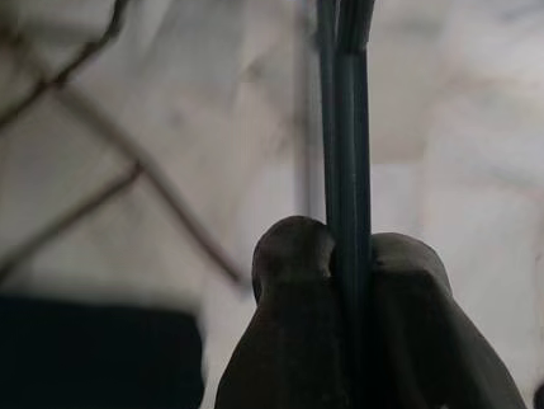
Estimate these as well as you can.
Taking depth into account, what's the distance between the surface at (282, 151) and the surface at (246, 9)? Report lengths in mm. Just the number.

272

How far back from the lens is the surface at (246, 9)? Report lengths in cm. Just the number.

91.0

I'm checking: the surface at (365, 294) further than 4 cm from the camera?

yes

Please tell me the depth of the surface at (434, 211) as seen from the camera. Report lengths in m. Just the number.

0.710

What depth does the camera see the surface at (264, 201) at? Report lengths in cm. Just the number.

83.0

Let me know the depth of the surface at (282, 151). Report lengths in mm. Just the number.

833

